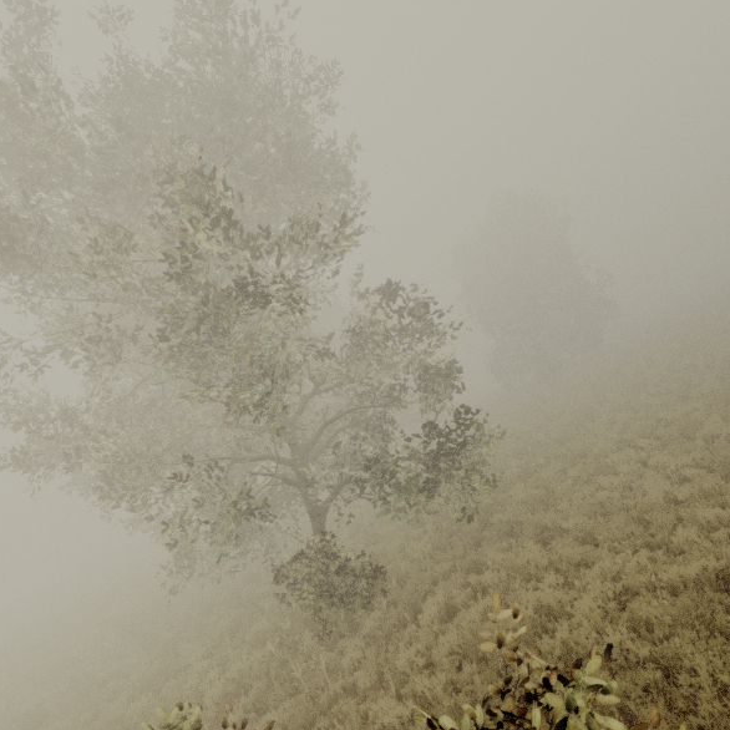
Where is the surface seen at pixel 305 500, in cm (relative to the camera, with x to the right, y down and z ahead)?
(-192, 442, 1294)

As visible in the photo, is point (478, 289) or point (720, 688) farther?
point (478, 289)

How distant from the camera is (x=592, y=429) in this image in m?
17.1

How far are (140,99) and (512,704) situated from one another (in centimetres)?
1463

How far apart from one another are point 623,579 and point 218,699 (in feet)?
29.4

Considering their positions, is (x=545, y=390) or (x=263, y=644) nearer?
(x=263, y=644)

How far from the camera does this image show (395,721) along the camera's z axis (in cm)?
609

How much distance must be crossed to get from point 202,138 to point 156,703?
1421cm

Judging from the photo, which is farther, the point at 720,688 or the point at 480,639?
the point at 480,639

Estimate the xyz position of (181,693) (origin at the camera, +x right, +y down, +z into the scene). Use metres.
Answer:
(-4.55, 8.15, 9.78)

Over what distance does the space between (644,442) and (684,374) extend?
28.1 ft

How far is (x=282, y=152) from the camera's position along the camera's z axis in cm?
1195

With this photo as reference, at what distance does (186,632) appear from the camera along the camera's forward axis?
559 inches

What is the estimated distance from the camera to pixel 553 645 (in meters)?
6.12

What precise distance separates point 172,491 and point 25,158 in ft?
26.9

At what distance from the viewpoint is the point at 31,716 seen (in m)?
12.1

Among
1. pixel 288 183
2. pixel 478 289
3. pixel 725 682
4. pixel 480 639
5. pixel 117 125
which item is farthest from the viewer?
pixel 478 289

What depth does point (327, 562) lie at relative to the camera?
10.3 m

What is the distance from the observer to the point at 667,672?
5.44 m

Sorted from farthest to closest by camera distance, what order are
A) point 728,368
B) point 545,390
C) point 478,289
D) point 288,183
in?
point 478,289 → point 545,390 → point 728,368 → point 288,183

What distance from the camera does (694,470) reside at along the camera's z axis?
9.40 meters
